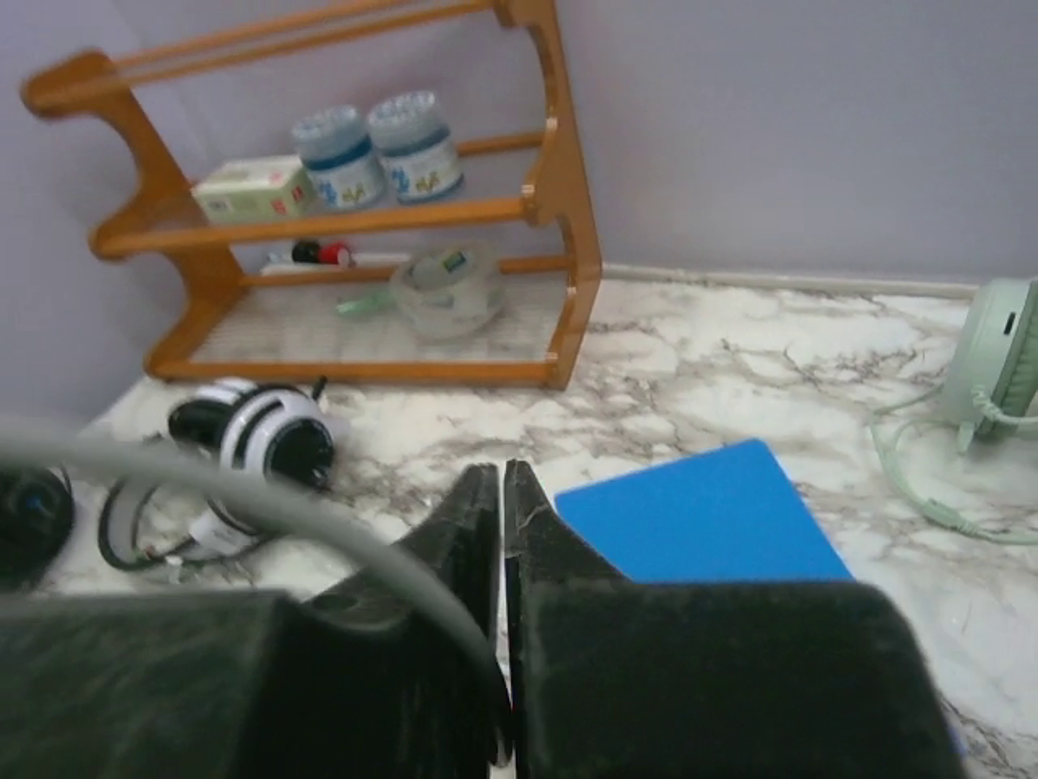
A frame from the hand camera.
1. Does the part of the blue board near (719, 515) lie within pixel columns 0 to width / 2?
no
2. If you crop this photo a little at a time from the bottom edge, which of the white-and-black headphones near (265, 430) or the tape roll gets cut off first?
the white-and-black headphones
3. Suppose a straight sweep across the picture passes the tape roll and then the white-and-black headphones. Does it end on the left or right side?
left
4. If you crop this photo a little at a time from the bottom edge, which of the white-and-black headphones or the tape roll gets cut off first?
the white-and-black headphones
5. Hooking the white-and-black headphones and towing it leftward across the picture would take it which way, away from the centre or toward the centre?
away from the centre
6. If the image centre were the origin and the x-axis pointed right, would the blue board near (719, 515)'s x value be positive or negative?
positive
